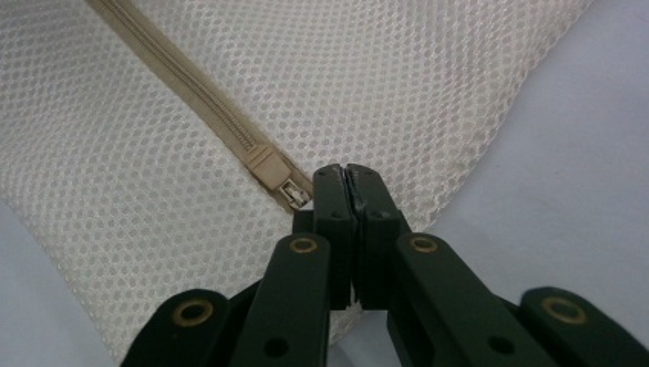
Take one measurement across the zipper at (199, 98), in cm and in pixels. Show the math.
True span ~ 1.2 cm
Opposite edges: (191, 107), (213, 85)
Apparent span = sqrt((213 - 191)**2 + (107 - 85)**2) = 31 px
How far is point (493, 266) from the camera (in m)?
0.10
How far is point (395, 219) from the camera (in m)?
0.07
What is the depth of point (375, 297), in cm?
7.9
